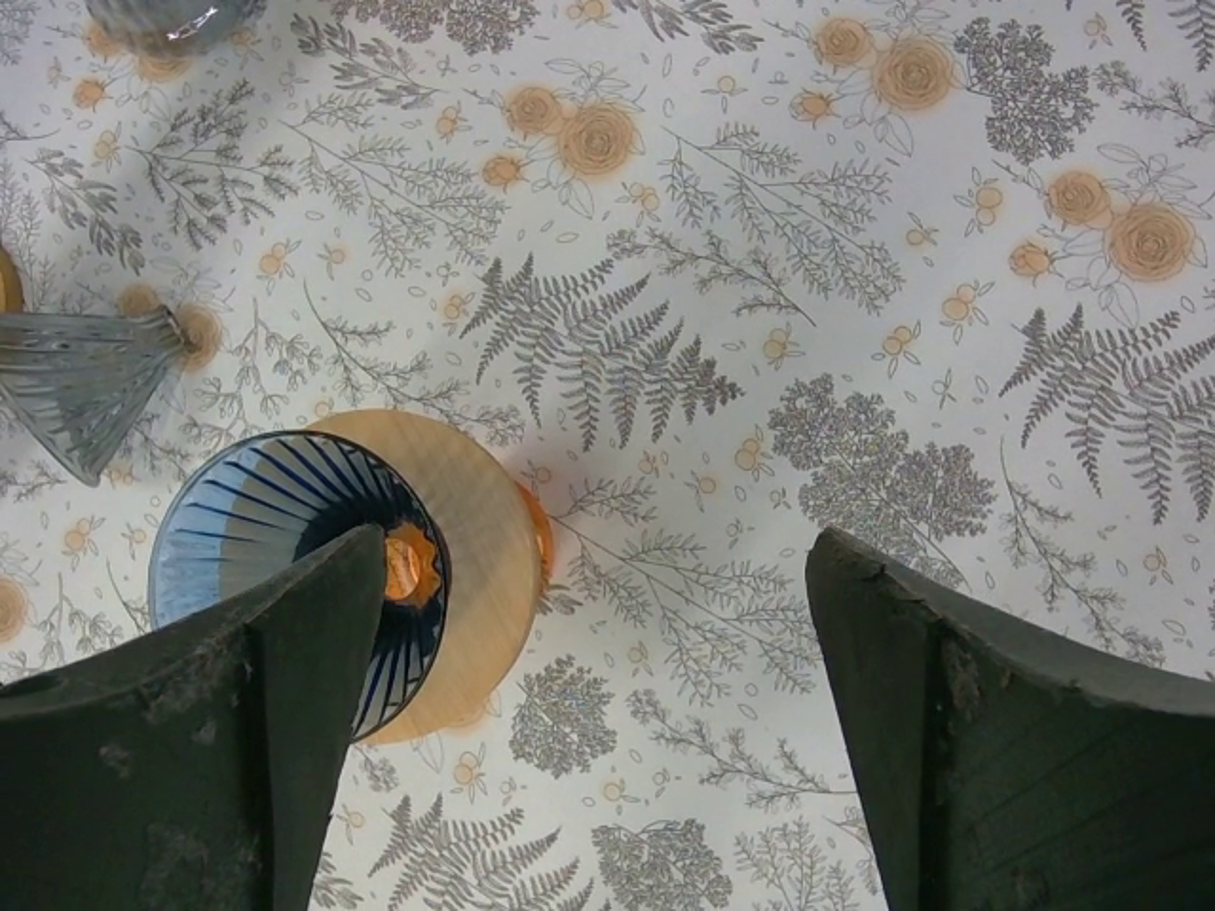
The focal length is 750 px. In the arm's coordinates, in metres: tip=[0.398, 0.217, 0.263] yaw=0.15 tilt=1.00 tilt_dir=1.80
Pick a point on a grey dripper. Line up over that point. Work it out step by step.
Grey dripper: pixel (76, 380)
Spot straight below the gripper: (654, 542)
Gap right in the image ≈ -0.291 m
Gap up in the image ≈ 0.083 m
Image right, in the arm's axes = (cos(yaw), sin(yaw)) = (cos(0.15), sin(0.15)) = (0.989, 0.149)
Image up, in the arm's axes = (-sin(yaw), cos(yaw)) = (-0.149, 0.989)
Move = gap right · image right + gap up · image up = -0.291 · (0.989, 0.149) + 0.083 · (-0.149, 0.989) = (-0.300, 0.039) m
Goal = tip + move = (0.398, 0.217) + (-0.300, 0.039) = (0.098, 0.256) m
Distance to move = √((-0.300)² + 0.039²) = 0.303 m
Already lined up (within 0.02 m)? 0.303 ≥ 0.02, so no
